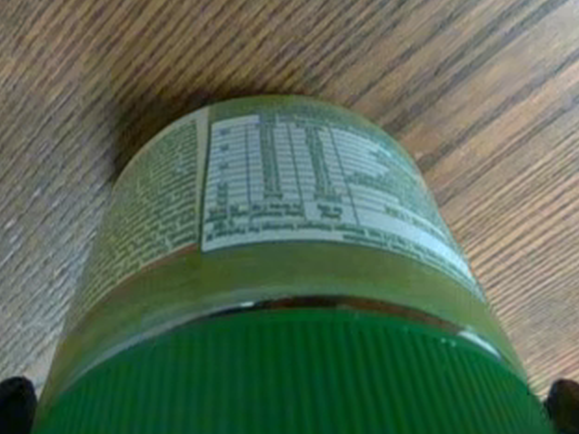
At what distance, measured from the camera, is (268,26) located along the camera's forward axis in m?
0.107

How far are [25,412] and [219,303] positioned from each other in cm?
4.8

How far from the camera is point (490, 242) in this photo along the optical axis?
5.40 inches

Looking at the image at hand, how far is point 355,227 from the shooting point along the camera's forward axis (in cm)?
7.4

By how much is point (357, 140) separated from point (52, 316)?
0.087 meters

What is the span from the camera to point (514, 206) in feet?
0.435

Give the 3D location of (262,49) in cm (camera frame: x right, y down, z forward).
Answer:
(-0.5, -3.1, 10.9)

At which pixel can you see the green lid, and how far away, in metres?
(290, 420), 0.053 metres

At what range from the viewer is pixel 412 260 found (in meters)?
0.073

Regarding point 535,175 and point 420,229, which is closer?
point 420,229

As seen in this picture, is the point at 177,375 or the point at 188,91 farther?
the point at 188,91

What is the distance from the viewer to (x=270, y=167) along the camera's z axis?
83 millimetres

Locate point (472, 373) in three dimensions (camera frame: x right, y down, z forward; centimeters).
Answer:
(1.9, 1.6, 6.4)

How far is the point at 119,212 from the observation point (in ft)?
0.306

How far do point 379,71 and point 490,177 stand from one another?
35mm

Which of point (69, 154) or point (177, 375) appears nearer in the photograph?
point (177, 375)

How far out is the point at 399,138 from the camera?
0.397ft

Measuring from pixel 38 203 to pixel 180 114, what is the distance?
36 millimetres
